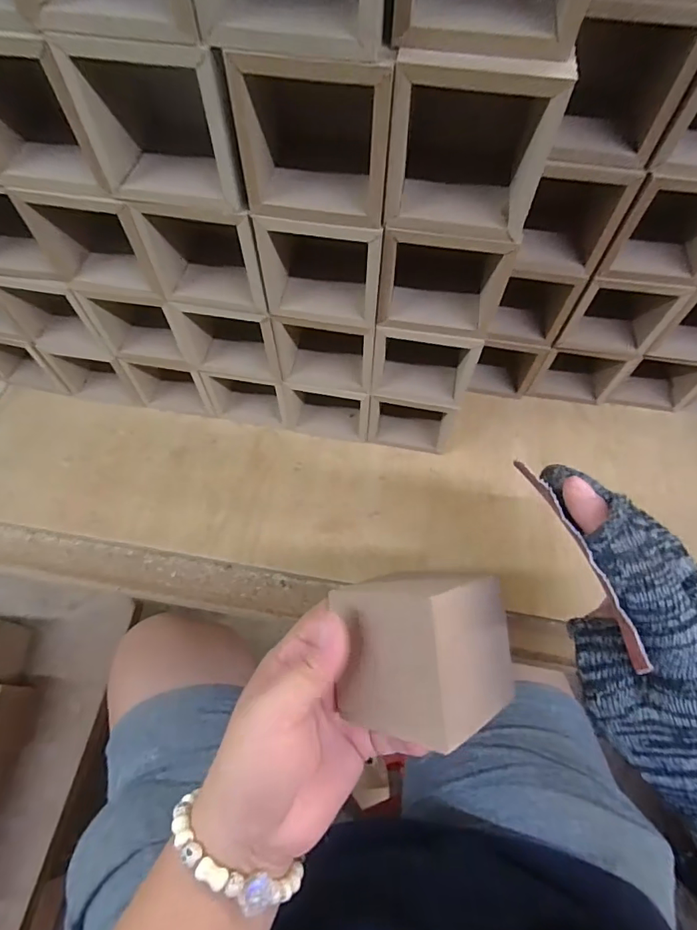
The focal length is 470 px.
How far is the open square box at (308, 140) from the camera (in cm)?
19.7
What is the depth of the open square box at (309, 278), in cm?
25.5
